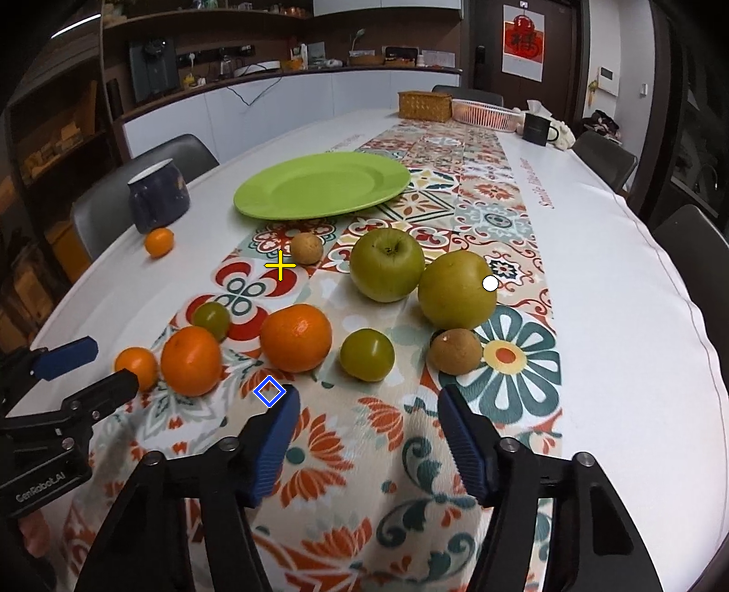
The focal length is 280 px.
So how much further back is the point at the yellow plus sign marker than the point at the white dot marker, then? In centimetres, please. 8.0 cm
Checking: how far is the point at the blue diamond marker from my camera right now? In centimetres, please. 15.1 cm
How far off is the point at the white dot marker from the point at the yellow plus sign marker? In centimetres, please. 16.6 cm
